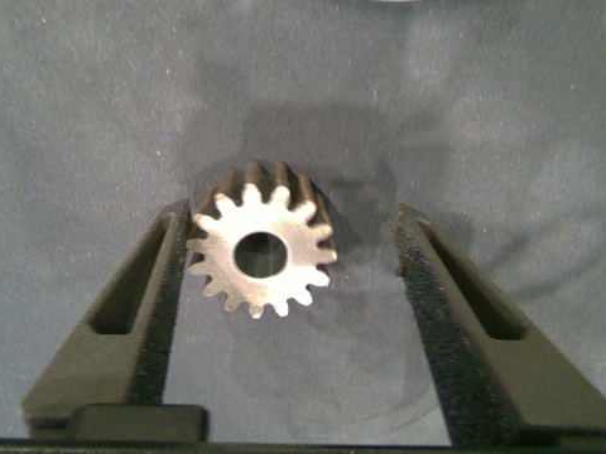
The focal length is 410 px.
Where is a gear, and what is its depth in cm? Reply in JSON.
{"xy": [261, 259], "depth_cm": 12.6}
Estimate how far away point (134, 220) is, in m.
0.136
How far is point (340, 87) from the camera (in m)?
0.117
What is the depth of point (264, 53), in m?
0.114
